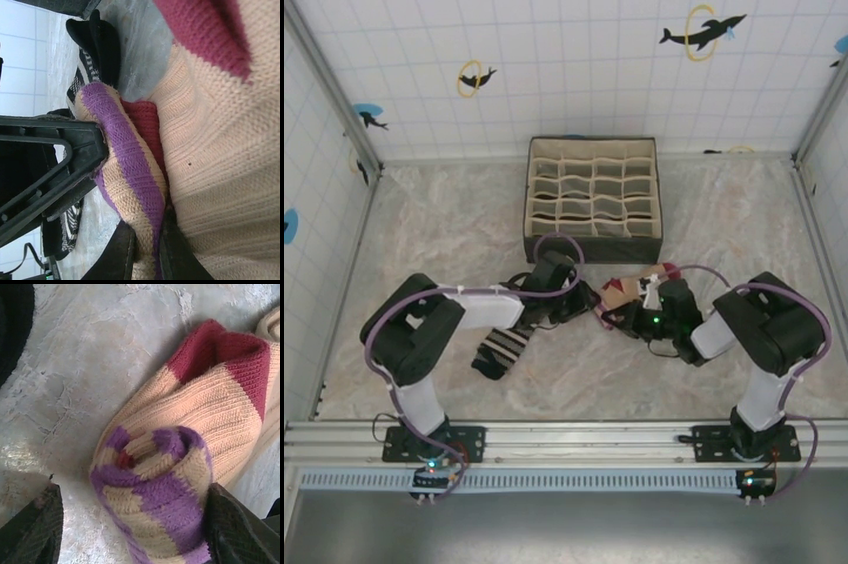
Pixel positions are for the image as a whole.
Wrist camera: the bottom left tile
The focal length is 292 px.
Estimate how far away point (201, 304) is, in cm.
13.4
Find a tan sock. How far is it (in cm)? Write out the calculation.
Location: (219, 406)
Edge pixels: (149, 381), (263, 418)
Span in the image = sqrt((263 - 149)**2 + (418 - 381)**2) = 120 px
True span ~ 5.1 cm
Distance from the camera = focal length * true span / span in the image = 292 * 5.1 / 120 = 12.4 cm
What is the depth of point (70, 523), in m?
0.103
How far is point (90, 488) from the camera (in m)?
0.107
